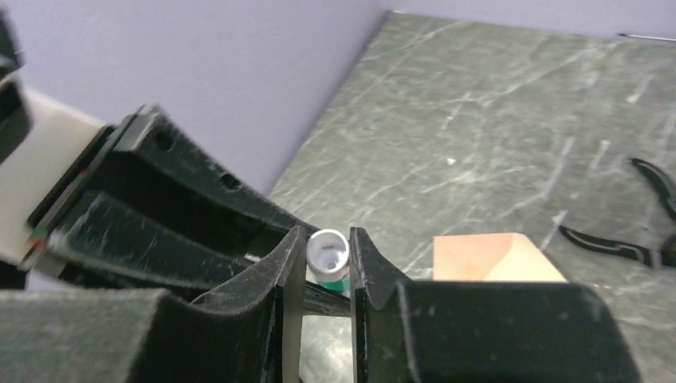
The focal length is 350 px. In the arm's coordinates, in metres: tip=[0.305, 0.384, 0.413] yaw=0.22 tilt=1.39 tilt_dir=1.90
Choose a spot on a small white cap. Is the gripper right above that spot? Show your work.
Small white cap: pixel (327, 251)
Spot straight below the gripper: (502, 325)
Offset right in the picture ≈ -0.003 m
Offset up in the picture ≈ -0.008 m (measured parallel to the ground, though from here the point appears above the landing spot)
Picture right, in the arm's axes = (cos(yaw), sin(yaw)) = (cos(0.22), sin(0.22)) = (0.976, 0.218)
Picture up, in the arm's axes = (-sin(yaw), cos(yaw)) = (-0.218, 0.976)
Move = offset right × picture right + offset up × picture up = -0.003 × (0.976, 0.218) + (-0.008) × (-0.218, 0.976) = (-0.001, -0.008) m
Goal = tip + move = (0.305, 0.384) + (-0.001, -0.008) = (0.304, 0.376) m
Distance to move = √((-0.001)² + (-0.008)²) = 0.008 m
Lined up (within 0.02 m)? 0.008 < 0.02, so yes
